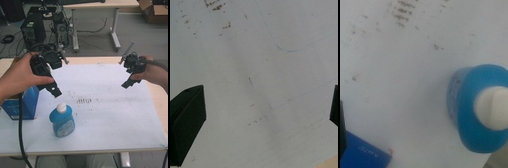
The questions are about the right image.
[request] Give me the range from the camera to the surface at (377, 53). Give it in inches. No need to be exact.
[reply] 14 inches
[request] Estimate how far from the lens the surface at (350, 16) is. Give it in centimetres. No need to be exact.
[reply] 35 centimetres
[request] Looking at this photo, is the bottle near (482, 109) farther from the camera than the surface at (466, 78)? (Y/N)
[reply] N
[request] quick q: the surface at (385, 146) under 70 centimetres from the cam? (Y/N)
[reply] Y
